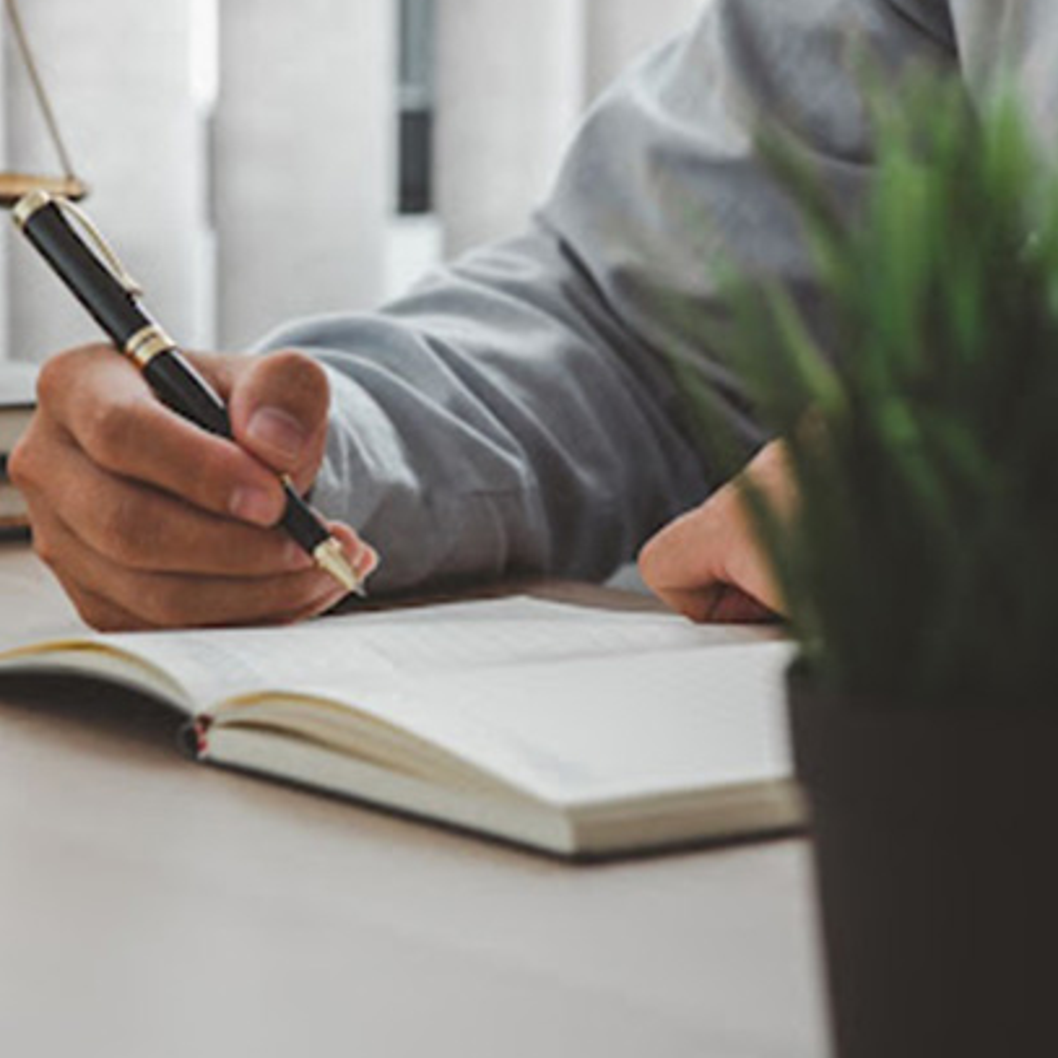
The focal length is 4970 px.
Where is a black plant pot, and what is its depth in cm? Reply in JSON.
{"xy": [983, 908], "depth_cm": 95.8}
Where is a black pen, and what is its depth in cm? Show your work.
Position in the image: (154, 352)
Edges: (29, 196), (357, 591)
Apparent size = √((357 - 29)² + (591 - 196)²) = 513 px
Real size ≈ 15.1 cm
Depth = focal length · real size / apparent size = 4970 · 15.1 / 513 = 146.3 cm
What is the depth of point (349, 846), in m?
1.191
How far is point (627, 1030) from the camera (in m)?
1.052
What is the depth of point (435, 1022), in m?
1.059
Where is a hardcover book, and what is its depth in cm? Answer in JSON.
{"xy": [477, 716], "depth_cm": 123.3}
